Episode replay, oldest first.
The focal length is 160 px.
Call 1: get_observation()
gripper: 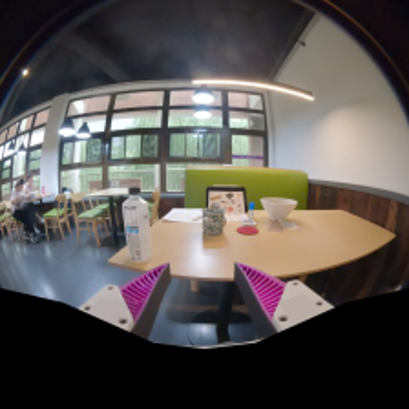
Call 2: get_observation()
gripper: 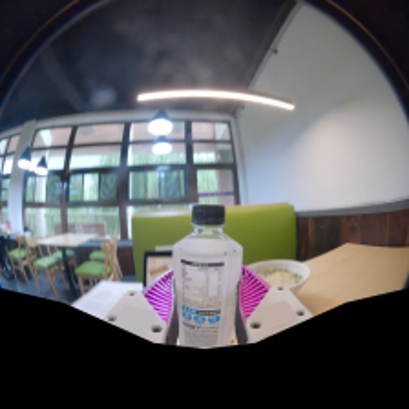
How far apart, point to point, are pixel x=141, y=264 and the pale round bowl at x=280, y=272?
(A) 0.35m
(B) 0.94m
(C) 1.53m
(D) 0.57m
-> B
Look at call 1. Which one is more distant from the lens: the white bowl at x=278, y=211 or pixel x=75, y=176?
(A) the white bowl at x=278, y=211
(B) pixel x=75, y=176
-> B
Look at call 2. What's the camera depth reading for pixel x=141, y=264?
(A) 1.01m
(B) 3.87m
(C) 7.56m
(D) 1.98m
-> A
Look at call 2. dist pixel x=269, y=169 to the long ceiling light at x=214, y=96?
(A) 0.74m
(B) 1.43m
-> B
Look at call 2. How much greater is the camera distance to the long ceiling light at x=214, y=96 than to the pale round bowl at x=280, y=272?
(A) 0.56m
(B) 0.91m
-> A
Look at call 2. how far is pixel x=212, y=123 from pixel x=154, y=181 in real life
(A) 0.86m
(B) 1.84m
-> B
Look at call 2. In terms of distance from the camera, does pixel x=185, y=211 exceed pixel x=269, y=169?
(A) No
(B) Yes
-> A
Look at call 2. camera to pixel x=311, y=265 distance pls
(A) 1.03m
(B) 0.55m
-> B
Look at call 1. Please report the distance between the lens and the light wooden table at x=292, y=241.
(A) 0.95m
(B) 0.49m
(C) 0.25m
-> B
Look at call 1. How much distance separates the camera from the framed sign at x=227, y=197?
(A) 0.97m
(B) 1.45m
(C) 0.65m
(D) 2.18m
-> A
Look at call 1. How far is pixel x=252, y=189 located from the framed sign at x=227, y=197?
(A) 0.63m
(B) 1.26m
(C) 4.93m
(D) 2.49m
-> A
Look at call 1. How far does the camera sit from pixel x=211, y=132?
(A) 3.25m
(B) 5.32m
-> A
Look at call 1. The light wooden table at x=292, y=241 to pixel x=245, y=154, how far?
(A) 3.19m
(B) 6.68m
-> A
